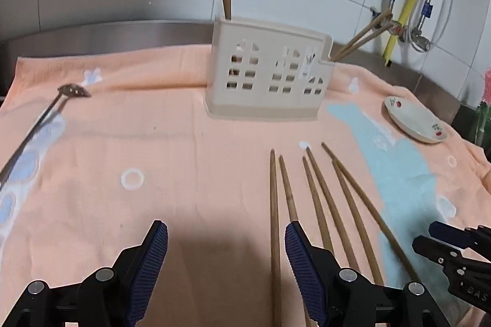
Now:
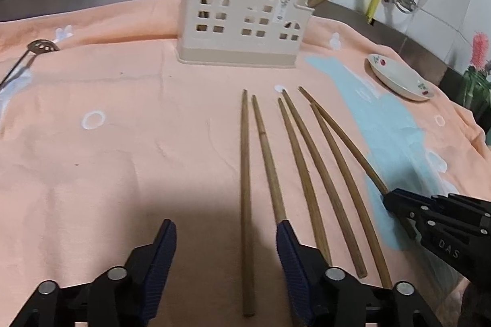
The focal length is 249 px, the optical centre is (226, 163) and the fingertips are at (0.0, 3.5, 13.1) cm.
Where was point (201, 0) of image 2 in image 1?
[231, 58]
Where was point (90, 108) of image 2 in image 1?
[128, 166]
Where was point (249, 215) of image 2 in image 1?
[278, 276]
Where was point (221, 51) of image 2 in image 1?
[249, 107]
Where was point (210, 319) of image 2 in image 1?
out of view
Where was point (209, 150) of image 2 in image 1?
[243, 216]
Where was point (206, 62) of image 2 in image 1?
[235, 118]
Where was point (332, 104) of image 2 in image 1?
[350, 159]
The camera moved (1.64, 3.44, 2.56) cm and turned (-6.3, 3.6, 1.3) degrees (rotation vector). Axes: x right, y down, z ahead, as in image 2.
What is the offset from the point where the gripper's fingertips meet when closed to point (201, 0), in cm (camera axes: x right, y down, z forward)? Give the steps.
Match in image 1: (231, 58)
Lens distortion: too large to triangulate
Estimated depth: about 25.8 cm
Right of the camera: about -3.1 cm
Down from the camera: about -20.0 cm
From the fingertips = (right, down, depth) - fingertips = (-3.1, -20.0, 25.8) - (0.0, 3.5, 13.1) = (-3.1, -23.5, 12.7) cm
Would the fingertips close on that exact spot? no
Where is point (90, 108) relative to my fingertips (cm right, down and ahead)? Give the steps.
Match in image 1: (128, 166)
Lens distortion: too large to triangulate
Estimated depth: about 22.2 cm
Right of the camera: about -13.8 cm
Down from the camera: about -5.6 cm
From the fingertips = (right, down, depth) - fingertips = (-13.8, -5.6, 22.2) - (0.0, 3.5, 13.1) = (-13.8, -9.1, 9.1) cm
Would the fingertips close on that exact spot? no
